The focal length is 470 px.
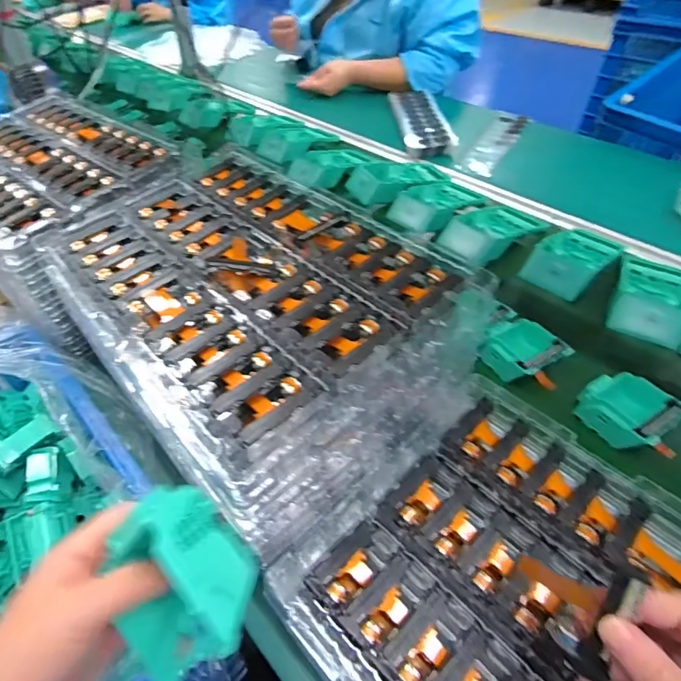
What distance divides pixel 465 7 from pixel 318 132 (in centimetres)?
50.2

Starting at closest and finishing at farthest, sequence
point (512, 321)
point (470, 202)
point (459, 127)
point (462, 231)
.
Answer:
1. point (512, 321)
2. point (462, 231)
3. point (470, 202)
4. point (459, 127)

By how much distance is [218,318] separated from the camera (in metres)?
0.387

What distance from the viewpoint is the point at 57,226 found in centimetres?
48.6

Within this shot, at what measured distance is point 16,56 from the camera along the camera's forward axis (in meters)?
1.001

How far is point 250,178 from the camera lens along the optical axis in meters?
0.545

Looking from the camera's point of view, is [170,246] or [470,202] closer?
[170,246]

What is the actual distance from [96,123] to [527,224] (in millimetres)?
716

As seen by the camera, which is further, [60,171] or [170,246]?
[60,171]

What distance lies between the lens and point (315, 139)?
3.435ft

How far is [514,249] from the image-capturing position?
0.810 metres

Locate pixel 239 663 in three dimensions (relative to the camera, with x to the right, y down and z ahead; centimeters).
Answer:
(-12.9, 40.1, 57.9)

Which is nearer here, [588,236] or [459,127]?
[588,236]

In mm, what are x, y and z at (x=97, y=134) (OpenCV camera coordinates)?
(-361, -305, 643)

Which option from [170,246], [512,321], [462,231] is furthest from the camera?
[462,231]

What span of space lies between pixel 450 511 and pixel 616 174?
88.7 centimetres

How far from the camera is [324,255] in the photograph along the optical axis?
439mm

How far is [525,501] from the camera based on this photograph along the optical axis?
0.402 metres

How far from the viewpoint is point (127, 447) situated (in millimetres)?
480

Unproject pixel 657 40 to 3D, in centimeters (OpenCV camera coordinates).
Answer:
(97.9, -94.8, 161.4)

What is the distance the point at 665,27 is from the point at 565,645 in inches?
75.57

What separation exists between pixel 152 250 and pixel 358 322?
0.743ft

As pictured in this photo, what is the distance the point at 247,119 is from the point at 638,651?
1.185 m
